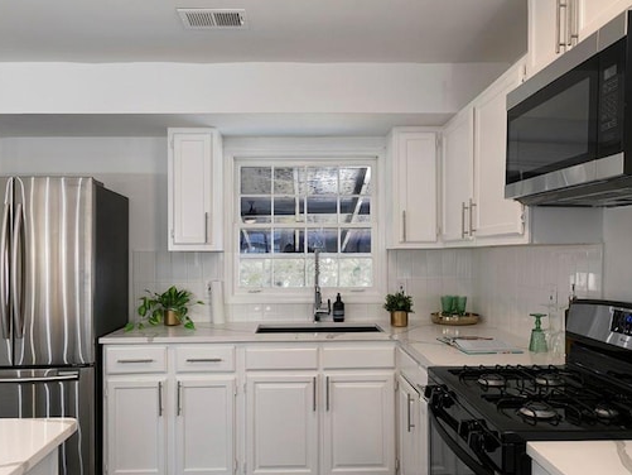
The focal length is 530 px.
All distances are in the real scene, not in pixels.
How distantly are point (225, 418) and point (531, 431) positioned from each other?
1.97m

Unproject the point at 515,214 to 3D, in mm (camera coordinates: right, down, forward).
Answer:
(808, -94, 2188)

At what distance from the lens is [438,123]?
328cm

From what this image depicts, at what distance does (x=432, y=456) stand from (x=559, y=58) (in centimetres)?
157

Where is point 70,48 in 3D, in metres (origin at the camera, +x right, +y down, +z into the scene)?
(-1.29, -0.98, 2.79)

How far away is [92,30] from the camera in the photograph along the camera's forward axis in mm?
2586

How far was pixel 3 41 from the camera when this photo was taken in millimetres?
2701

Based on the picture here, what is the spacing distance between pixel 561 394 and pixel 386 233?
1917mm

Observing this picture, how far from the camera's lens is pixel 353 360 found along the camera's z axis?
302 centimetres

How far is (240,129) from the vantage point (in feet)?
11.2

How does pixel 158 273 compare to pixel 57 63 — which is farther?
pixel 158 273

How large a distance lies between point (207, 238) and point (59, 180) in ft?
2.88

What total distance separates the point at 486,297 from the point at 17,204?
2.86m

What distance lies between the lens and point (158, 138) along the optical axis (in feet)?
11.9

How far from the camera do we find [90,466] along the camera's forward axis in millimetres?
2897

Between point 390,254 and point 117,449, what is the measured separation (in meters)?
2.10

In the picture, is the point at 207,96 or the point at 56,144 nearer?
the point at 207,96

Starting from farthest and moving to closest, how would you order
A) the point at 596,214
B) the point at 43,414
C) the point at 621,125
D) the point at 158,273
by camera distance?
the point at 158,273
the point at 43,414
the point at 596,214
the point at 621,125

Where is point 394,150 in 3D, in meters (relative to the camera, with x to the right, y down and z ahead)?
(0.48, -0.53, 3.34)

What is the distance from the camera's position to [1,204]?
2894 millimetres

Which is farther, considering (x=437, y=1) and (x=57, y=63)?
(x=57, y=63)

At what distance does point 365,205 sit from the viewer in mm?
3783

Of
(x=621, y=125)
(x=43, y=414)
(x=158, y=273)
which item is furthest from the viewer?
(x=158, y=273)
